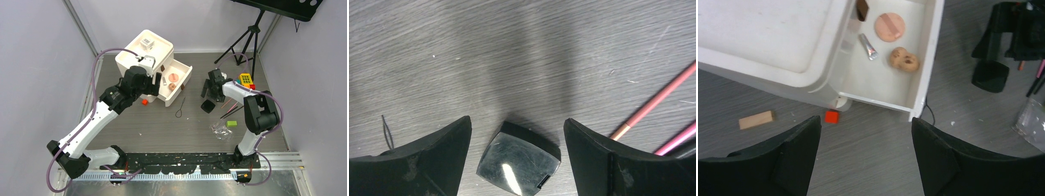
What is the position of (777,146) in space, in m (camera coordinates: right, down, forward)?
(-0.042, 0.022, 0.082)

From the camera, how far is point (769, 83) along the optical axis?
0.652ft

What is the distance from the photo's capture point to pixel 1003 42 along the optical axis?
45.3 cm

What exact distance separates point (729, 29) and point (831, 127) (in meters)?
0.27

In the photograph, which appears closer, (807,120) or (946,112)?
(807,120)

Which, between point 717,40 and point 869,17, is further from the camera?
point 869,17

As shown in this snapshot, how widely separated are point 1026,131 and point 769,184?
519 mm

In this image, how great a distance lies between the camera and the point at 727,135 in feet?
1.37

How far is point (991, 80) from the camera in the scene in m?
0.42

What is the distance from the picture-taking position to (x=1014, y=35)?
1.075 feet

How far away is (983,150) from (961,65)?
41.3 cm

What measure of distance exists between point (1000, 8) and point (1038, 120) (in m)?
0.27

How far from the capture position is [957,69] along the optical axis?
1.452 ft

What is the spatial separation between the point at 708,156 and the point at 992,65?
68.0cm

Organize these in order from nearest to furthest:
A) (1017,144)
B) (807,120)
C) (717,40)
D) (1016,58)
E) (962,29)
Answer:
(807,120)
(717,40)
(1016,58)
(1017,144)
(962,29)

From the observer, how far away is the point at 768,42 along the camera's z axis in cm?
20.2

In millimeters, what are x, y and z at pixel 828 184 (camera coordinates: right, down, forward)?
(-94, 190, 401)

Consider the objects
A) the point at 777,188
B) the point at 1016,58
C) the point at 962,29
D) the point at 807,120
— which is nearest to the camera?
the point at 777,188

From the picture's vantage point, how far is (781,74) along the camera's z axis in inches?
7.12

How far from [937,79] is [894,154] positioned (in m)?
0.20

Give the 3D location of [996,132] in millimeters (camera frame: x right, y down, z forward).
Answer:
(283, 78, 418)

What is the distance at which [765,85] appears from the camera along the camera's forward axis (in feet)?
0.77

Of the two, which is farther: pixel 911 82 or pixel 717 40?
pixel 911 82
